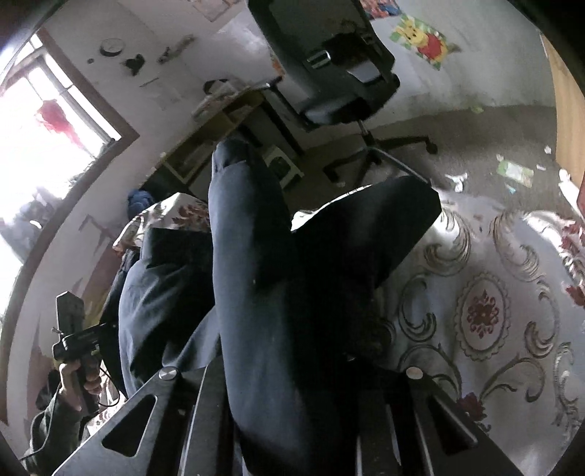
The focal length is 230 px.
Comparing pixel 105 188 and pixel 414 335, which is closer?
pixel 414 335

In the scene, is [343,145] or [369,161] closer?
[369,161]

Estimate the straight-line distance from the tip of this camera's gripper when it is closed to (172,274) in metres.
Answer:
0.12

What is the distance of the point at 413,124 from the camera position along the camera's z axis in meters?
1.18

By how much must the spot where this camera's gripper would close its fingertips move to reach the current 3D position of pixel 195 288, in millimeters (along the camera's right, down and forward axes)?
(-80, -8, 51)

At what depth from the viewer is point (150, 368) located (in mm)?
142

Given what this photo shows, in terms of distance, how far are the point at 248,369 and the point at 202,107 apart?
1.64 metres

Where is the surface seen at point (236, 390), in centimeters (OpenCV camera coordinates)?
(-1.7, 4.4, 6.2)

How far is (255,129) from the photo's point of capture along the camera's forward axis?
1665 millimetres

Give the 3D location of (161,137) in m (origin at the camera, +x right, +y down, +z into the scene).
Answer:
(-0.783, -0.730, 1.091)

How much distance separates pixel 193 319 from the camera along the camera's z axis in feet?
0.56

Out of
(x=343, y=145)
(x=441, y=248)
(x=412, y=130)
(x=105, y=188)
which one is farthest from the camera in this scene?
(x=343, y=145)

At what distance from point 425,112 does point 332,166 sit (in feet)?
2.93

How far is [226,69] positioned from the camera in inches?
48.29

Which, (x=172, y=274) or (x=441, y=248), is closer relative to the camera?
(x=172, y=274)

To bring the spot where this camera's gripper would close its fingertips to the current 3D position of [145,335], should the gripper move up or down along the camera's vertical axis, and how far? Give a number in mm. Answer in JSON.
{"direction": "down", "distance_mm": 29}

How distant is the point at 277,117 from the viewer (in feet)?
5.04

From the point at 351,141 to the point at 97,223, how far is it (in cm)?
168.9

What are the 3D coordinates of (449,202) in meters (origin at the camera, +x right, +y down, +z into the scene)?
(0.208, -0.067, 0.229)

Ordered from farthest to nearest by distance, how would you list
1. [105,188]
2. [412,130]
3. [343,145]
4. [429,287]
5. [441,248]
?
1. [343,145]
2. [412,130]
3. [105,188]
4. [441,248]
5. [429,287]

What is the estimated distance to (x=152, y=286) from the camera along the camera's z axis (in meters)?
0.17

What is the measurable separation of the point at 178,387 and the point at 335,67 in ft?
2.80

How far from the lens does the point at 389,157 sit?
88.5 centimetres

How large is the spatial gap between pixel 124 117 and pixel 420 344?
1.57 meters

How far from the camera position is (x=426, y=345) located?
0.15 metres

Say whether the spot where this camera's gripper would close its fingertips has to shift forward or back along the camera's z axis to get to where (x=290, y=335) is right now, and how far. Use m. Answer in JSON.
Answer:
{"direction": "back", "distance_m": 0.061}

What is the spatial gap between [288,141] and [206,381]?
6.218 ft
